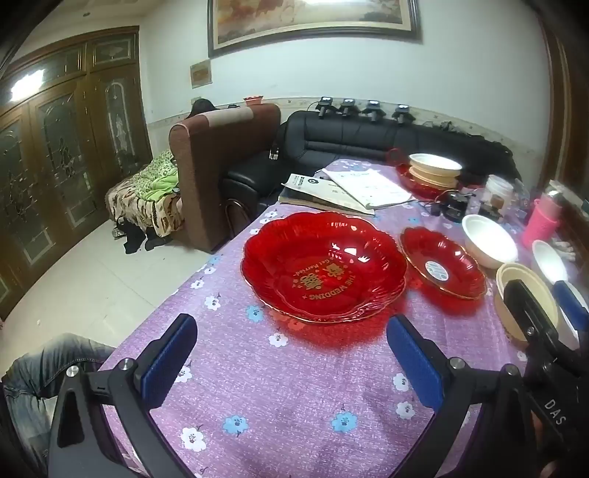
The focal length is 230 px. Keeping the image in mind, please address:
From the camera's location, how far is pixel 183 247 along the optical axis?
1631 mm

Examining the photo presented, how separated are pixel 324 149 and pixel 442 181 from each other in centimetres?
116.5

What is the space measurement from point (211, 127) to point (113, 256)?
1466 millimetres

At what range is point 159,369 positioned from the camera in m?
0.065

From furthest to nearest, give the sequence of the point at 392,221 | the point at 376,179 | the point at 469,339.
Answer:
the point at 376,179 > the point at 392,221 > the point at 469,339

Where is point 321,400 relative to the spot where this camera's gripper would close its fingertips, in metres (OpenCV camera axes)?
(0.029, 0.112, 0.051)

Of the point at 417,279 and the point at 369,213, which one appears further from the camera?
the point at 369,213

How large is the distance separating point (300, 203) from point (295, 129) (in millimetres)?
1341

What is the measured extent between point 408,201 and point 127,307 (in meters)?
1.606

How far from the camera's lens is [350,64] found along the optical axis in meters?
1.268

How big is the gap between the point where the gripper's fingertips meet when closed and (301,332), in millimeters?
134

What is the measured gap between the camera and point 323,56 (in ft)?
4.272

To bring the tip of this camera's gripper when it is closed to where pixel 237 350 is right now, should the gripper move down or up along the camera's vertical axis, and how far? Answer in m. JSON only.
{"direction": "down", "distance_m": 0.078}

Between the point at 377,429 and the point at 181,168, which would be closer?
the point at 377,429

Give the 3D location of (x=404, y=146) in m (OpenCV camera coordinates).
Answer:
(0.767, -0.697, 1.293)

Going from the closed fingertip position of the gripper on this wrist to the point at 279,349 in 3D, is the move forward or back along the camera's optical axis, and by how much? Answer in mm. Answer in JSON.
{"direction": "forward", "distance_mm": 100}

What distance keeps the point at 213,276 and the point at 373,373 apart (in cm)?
24.4

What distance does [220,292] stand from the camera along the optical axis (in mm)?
289

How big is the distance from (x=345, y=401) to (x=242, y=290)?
0.623 ft

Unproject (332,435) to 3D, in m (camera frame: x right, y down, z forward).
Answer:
(0.037, 0.170, 0.151)

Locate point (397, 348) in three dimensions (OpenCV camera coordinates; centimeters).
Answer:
(5.2, 4.9, 9.5)

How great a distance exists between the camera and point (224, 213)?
4.952 feet

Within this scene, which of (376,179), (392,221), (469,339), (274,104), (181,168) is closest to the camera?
(469,339)

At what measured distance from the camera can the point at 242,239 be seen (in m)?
0.390

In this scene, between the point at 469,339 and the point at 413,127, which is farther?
the point at 413,127

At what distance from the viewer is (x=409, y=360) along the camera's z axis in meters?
0.081

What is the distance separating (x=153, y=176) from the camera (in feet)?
5.643
